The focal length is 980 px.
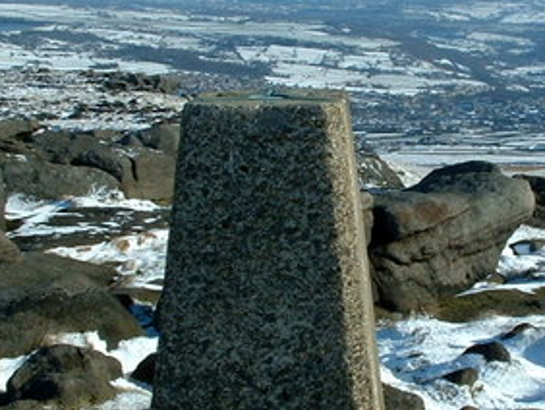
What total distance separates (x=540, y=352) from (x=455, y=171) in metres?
6.30

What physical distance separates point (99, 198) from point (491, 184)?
280 inches

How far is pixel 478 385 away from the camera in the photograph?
922cm

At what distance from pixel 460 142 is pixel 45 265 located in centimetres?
5449

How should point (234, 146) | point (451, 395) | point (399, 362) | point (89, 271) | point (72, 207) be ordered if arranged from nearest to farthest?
point (234, 146), point (451, 395), point (399, 362), point (89, 271), point (72, 207)

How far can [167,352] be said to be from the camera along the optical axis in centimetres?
574

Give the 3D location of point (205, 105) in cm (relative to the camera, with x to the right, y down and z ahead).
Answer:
(-37, -56, 556)

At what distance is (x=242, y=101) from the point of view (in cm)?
555

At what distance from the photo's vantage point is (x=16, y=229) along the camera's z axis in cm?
1576

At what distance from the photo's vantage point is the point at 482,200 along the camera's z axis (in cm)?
1347

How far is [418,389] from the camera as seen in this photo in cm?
898

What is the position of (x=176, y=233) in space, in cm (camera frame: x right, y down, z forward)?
(-53, 16, 568)

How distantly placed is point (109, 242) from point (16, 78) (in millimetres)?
42527

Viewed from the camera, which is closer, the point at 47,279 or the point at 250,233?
the point at 250,233

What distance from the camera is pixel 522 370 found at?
9.91m

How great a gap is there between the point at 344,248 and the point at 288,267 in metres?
0.33

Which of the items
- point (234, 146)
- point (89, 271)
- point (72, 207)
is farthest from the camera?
point (72, 207)

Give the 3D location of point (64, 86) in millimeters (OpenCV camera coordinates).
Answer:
(-9539, -5536, 46851)

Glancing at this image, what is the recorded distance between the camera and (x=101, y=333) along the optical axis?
1037cm

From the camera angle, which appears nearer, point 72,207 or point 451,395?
point 451,395

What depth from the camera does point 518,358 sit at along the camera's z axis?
10.3 metres

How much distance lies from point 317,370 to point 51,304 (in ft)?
18.1

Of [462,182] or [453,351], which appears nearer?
[453,351]
